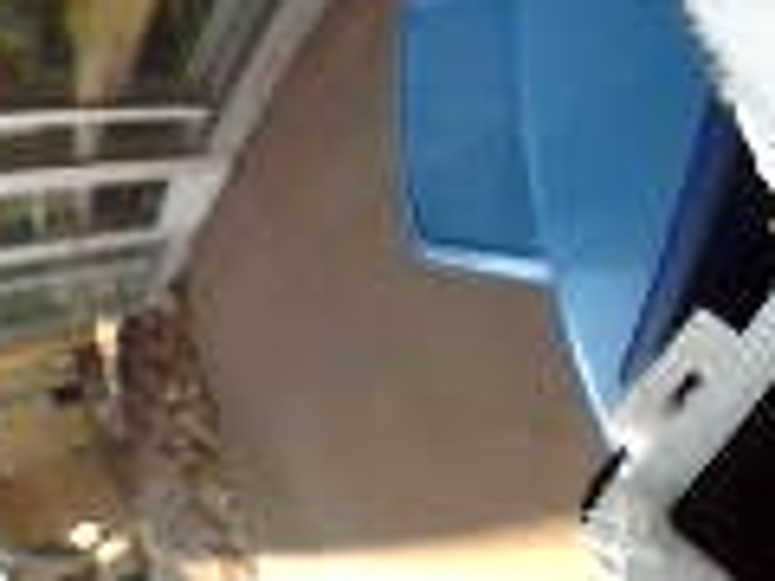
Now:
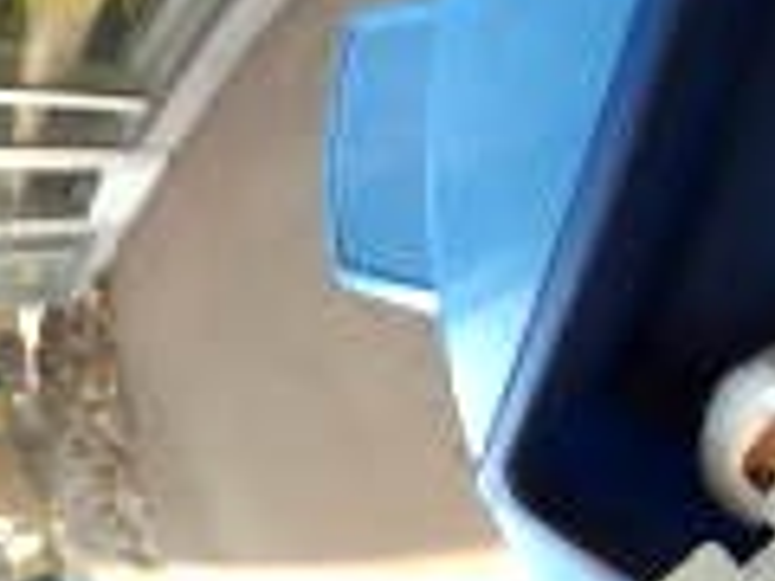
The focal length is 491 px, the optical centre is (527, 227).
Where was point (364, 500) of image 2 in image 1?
[452, 475]
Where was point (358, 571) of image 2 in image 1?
[448, 546]
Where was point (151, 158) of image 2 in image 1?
[217, 161]
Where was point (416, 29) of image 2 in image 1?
[474, 2]
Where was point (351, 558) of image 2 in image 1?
[441, 533]
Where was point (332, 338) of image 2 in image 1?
[411, 319]
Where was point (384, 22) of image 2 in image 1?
out of view
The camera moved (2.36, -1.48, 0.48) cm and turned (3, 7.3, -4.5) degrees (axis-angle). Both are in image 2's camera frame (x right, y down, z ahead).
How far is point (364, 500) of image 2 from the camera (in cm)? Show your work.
In image 1: (452, 475)
Lens distortion: too large to triangulate
Depth by eye: about 151.9 cm
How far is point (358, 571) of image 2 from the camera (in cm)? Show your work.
In image 1: (448, 546)
Lens distortion: too large to triangulate
Depth by eye: about 158.7 cm
